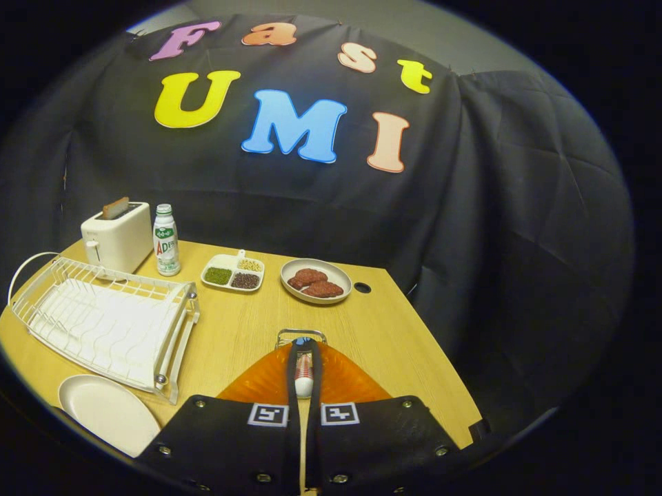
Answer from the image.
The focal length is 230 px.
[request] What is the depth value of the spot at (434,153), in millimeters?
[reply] ~843 mm.
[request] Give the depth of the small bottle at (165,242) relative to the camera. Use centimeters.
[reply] ~39.9 cm.
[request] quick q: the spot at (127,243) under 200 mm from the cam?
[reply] No.
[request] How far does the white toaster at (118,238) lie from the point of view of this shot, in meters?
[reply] ~0.316 m.
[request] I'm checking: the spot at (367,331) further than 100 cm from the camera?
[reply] No.
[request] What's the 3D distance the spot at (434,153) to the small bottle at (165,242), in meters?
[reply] ~1.045 m.
